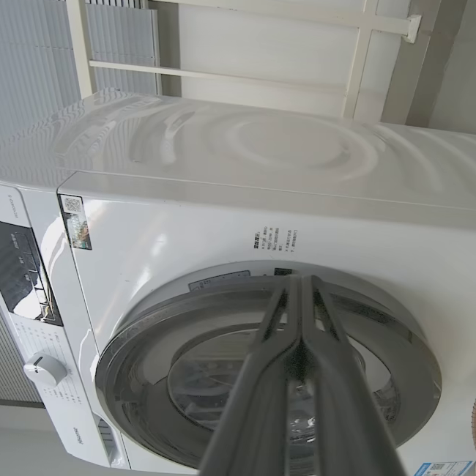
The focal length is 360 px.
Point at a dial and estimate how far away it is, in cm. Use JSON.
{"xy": [44, 370], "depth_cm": 52.3}
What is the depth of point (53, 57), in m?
1.10
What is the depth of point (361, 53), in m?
1.10
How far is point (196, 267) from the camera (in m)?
0.42
